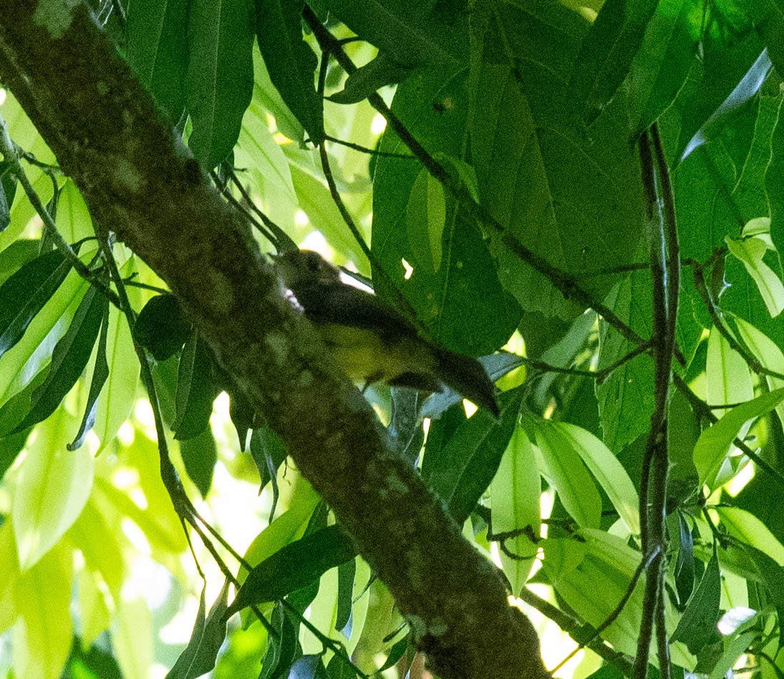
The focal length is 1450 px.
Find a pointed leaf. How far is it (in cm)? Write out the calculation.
Pixel: (49, 489)
Opposite edges: (28, 568), (67, 414)
Size in pixels = sqrt((67 - 28)**2 + (568 - 414)**2) = 159 px
Actual size ~ 8.9 cm
Distance from the camera = focal length * actual size / size in pixels = 1450 * 8.9 / 159 = 81.2 cm
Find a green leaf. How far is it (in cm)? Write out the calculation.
Pixel: (463, 245)
Opposite edges: (409, 79), (463, 353)
Size in pixels = sqrt((463 - 409)**2 + (353 - 79)**2) = 279 px
Actual size ~ 14.2 cm
Distance from the camera = focal length * actual size / size in pixels = 1450 * 14.2 / 279 = 73.8 cm
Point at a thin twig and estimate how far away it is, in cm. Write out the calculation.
Pixel: (465, 195)
Opposite edges: (303, 14), (641, 343)
Size in pixels = sqrt((641 - 303)**2 + (343 - 14)**2) = 472 px
Actual size ~ 22.5 cm
Distance from the camera = focal length * actual size / size in pixels = 1450 * 22.5 / 472 = 69.1 cm
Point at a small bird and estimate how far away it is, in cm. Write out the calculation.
Pixel: (377, 334)
Opposite edges: (275, 264), (496, 414)
Size in pixels = sqrt((496 - 275)**2 + (414 - 264)**2) = 267 px
Actual size ~ 13.7 cm
Distance from the camera = focal length * actual size / size in pixels = 1450 * 13.7 / 267 = 74.4 cm
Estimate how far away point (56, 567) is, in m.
0.922
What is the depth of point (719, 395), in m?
0.719
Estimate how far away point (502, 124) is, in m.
0.689
